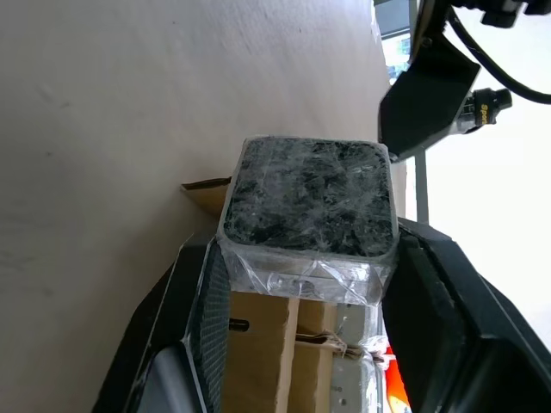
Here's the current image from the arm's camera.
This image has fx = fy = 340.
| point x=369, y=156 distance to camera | 9.9 centimeters. |
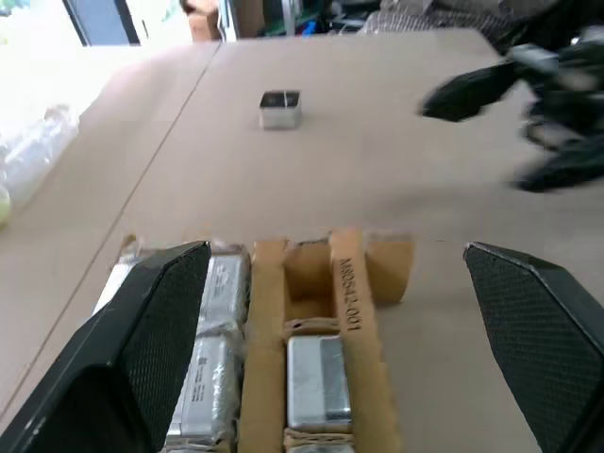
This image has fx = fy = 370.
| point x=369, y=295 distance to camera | 18.0 centimeters. |
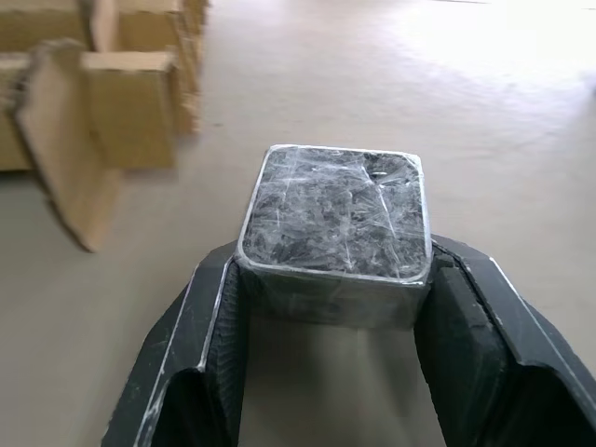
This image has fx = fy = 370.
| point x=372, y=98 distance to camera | 16.4 centimeters. |
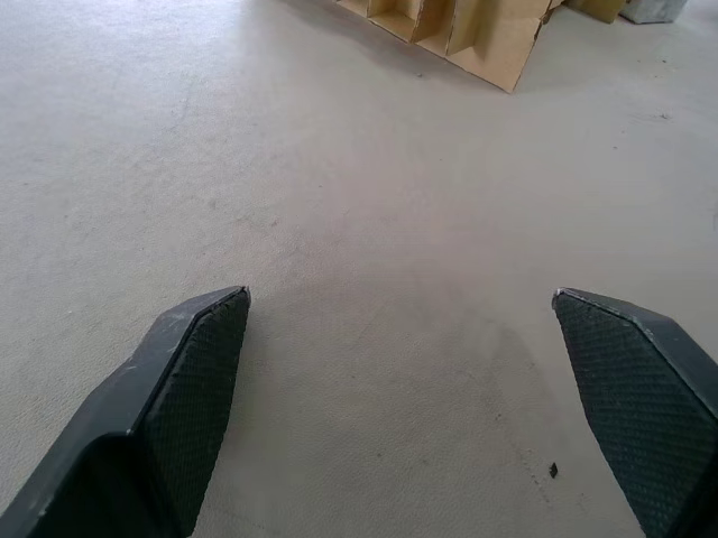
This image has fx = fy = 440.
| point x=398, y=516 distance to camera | 8.3 centimeters. |
